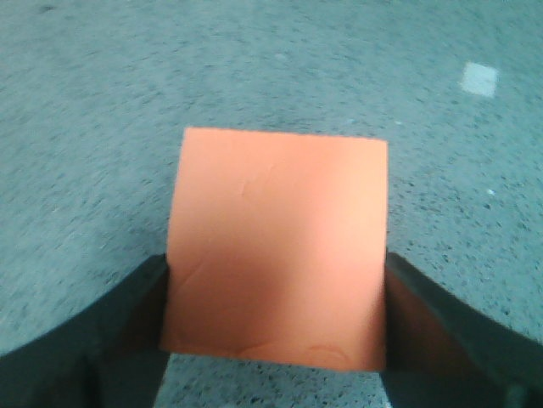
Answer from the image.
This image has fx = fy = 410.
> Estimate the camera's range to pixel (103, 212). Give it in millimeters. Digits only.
243
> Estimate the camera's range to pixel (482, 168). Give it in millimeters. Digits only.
241
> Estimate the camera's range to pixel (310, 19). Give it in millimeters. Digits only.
288
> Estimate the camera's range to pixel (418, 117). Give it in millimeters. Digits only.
256
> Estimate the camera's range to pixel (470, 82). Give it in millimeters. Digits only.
263
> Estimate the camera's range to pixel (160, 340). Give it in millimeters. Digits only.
102
